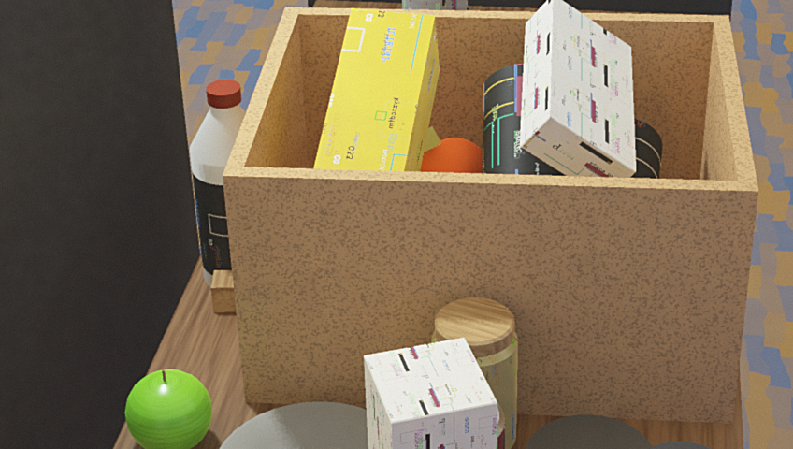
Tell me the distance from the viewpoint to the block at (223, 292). I'd estimate 1.43 m.
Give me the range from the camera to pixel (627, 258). Roughly 1.22 m.
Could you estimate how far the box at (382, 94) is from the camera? Depth: 1.29 m.
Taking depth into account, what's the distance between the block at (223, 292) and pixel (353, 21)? roughly 0.28 m
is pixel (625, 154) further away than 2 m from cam Nope
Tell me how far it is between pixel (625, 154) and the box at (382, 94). About 0.20 m apart.
